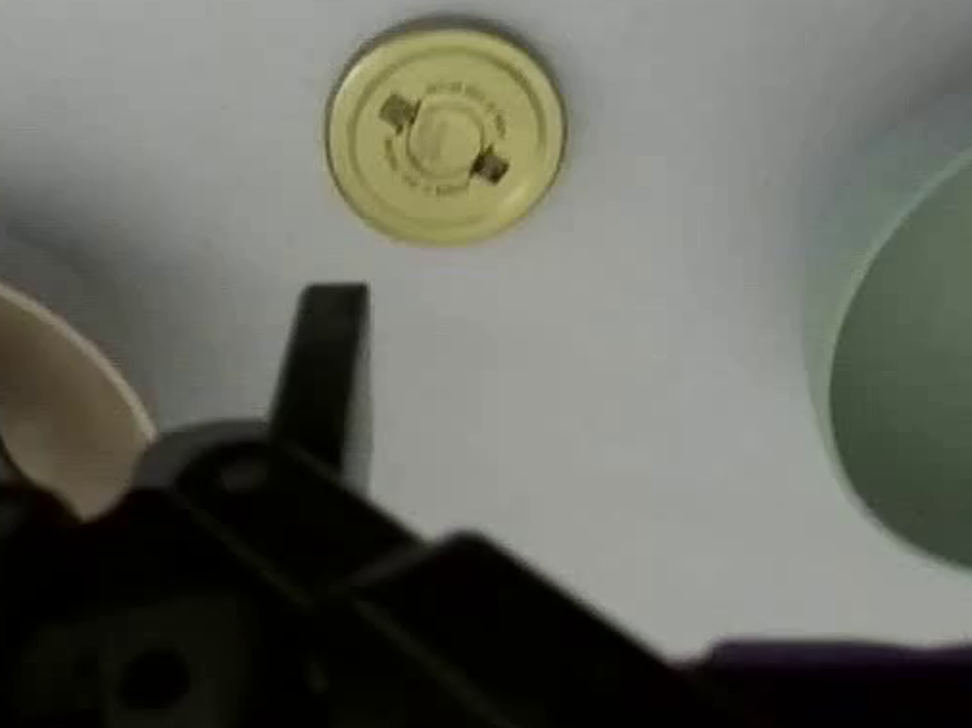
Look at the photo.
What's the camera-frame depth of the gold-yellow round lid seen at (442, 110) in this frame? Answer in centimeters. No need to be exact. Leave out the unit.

39

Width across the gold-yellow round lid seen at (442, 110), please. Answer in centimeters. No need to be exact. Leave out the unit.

7

